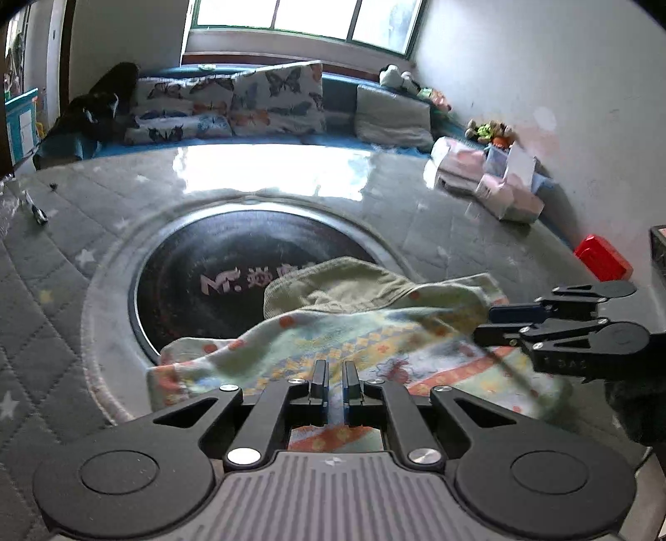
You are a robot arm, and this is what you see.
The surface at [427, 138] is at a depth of 1.88m.
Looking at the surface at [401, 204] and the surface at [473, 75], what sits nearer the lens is the surface at [401, 204].
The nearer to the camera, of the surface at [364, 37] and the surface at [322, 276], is the surface at [322, 276].
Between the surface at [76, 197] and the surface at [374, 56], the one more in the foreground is the surface at [76, 197].
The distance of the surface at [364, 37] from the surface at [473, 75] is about 1.10m.
